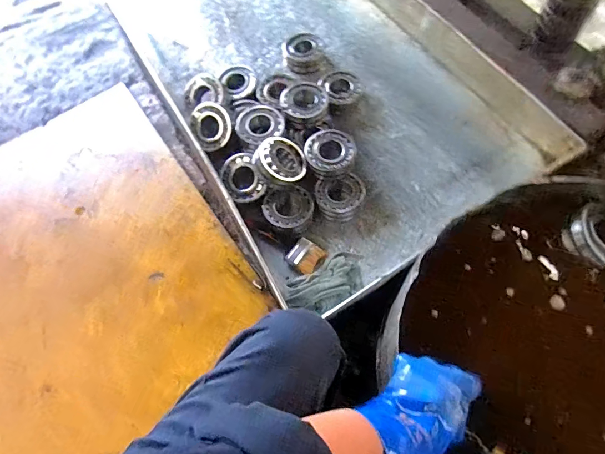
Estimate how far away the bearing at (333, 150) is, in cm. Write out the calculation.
Endpoints: (303, 152), (356, 152)
Actual span ≈ 12.4 cm
Span in the image = 356 - 303 = 53 px
Focal length ≈ 380 px
Distance = focal length * actual span / span in the image = 380 * 12.4 / 53 = 88.9 cm
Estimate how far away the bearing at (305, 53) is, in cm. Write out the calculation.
Endpoints: (282, 54), (323, 54)
Actual span ≈ 11.5 cm
Span in the image = 323 - 282 = 41 px
Distance = focal length * actual span / span in the image = 380 * 11.5 / 41 = 106.6 cm
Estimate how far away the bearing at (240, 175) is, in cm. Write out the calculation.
Endpoints: (231, 156), (253, 201)
Actual span ≈ 11.6 cm
Span in the image = sqrt((253 - 231)^2 + (201 - 156)^2) = 50 px
Distance = focal length * actual span / span in the image = 380 * 11.6 / 50 = 88.2 cm
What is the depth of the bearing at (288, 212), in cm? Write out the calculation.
Endpoints: (261, 208), (314, 208)
Actual span ≈ 12.1 cm
Span in the image = 314 - 261 = 53 px
Distance = focal length * actual span / span in the image = 380 * 12.1 / 53 = 86.8 cm
